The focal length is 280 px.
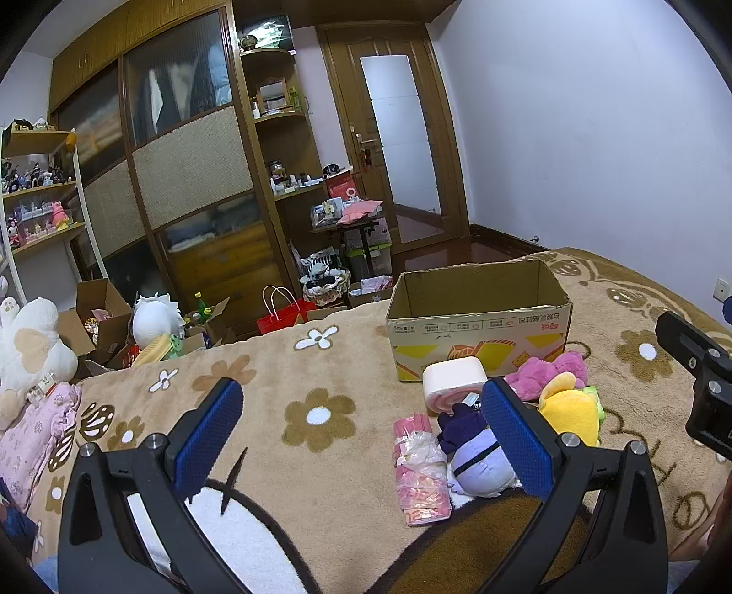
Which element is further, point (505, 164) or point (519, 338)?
point (505, 164)

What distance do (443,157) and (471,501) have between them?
2298 mm

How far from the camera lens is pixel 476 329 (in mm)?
320

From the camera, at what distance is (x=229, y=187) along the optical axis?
1.238 meters

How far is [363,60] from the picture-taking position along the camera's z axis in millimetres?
1575

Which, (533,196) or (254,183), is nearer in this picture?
(254,183)

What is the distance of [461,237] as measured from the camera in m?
2.333

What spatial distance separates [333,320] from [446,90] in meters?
2.259

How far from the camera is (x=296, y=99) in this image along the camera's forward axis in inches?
51.30

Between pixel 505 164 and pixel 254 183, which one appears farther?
pixel 505 164

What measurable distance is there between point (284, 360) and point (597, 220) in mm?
1578

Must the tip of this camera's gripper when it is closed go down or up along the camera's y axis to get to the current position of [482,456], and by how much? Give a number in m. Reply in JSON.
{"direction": "down", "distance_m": 0.112}

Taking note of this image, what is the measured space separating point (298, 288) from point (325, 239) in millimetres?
380

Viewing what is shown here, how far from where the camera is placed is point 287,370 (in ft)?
1.598

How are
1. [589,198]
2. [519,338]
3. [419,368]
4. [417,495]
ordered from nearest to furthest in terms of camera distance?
[417,495] < [519,338] < [419,368] < [589,198]

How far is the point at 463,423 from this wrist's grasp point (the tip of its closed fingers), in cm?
18.4

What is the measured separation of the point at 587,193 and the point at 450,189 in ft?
3.988

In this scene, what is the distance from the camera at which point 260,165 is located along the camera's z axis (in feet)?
4.013

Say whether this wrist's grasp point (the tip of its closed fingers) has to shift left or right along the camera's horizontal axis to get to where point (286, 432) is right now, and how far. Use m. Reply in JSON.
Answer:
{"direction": "left", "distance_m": 0.107}

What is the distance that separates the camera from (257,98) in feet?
4.016

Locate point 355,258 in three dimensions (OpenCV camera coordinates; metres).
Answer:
(-0.046, -0.244, 1.731)

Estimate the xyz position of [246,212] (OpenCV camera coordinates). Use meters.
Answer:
(-0.626, -0.466, 1.389)

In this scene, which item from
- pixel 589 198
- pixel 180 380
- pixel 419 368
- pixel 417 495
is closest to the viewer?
pixel 417 495

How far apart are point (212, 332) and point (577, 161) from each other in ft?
6.573

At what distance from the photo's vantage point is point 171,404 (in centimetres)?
44.0

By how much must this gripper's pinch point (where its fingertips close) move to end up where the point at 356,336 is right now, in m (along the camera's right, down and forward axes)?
(-0.011, 0.037, 0.403)

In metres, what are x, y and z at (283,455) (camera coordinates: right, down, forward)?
(-0.104, 0.207, 0.319)
